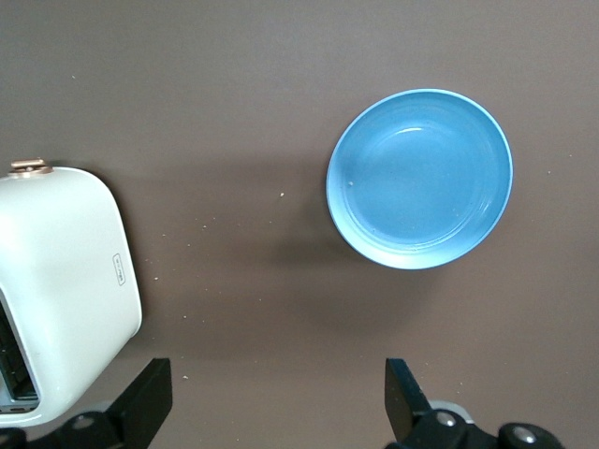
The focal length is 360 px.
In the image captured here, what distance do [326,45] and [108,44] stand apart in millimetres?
230

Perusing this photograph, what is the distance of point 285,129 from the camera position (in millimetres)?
402

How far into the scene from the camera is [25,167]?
1.230ft

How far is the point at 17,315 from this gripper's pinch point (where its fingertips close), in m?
0.261

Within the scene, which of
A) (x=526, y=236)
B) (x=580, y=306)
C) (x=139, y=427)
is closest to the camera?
(x=139, y=427)

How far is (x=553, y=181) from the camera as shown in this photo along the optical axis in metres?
0.411

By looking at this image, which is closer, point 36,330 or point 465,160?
point 36,330

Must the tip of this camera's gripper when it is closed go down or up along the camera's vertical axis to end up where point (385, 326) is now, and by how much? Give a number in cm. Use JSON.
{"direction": "down", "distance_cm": 6.9}

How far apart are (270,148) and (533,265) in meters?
0.352

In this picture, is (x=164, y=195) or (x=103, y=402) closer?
(x=164, y=195)

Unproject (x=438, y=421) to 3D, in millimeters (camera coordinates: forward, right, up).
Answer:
(102, 39, -55)

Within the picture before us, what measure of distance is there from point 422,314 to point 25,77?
542 mm

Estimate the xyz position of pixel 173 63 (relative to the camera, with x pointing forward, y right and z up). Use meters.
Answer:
(0.383, -0.137, 0.176)

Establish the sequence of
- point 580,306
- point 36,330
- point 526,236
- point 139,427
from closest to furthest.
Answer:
point 139,427
point 36,330
point 526,236
point 580,306

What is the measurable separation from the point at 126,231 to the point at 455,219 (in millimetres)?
395

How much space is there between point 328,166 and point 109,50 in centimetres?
26.5

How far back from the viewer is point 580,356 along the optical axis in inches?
19.13

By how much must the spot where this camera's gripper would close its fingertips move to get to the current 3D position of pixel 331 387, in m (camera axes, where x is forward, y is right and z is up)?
(0.352, 0.052, -0.166)

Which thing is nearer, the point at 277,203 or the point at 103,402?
the point at 277,203

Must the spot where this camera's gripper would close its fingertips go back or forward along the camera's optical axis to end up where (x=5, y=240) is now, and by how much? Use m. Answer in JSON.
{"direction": "forward", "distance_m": 0.117}

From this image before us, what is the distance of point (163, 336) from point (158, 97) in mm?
310

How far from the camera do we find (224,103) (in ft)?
1.295

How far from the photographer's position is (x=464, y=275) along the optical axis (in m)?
0.453

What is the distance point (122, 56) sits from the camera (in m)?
0.383

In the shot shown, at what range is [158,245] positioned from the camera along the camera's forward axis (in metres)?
0.452

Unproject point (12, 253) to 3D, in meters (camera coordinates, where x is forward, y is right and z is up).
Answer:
(0.285, -0.230, -0.020)

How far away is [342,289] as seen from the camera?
0.465m
